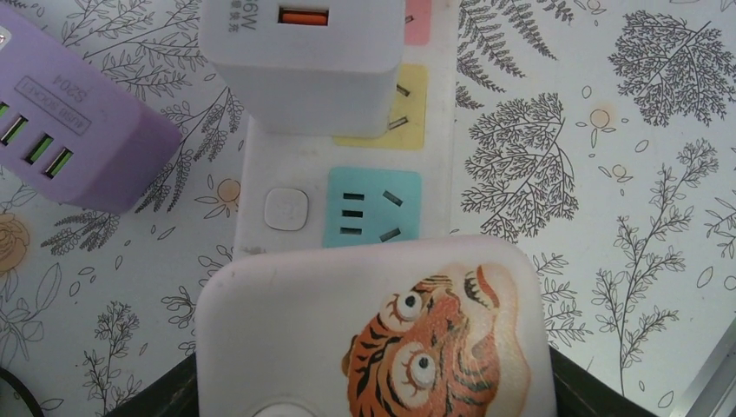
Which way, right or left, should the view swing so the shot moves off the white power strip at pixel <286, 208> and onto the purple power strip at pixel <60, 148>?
left

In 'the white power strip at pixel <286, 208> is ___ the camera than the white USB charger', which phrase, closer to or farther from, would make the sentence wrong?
closer to

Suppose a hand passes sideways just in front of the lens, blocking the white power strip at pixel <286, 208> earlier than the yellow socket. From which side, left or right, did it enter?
left

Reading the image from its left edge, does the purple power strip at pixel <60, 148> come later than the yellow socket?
no

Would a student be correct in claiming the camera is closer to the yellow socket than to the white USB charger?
no

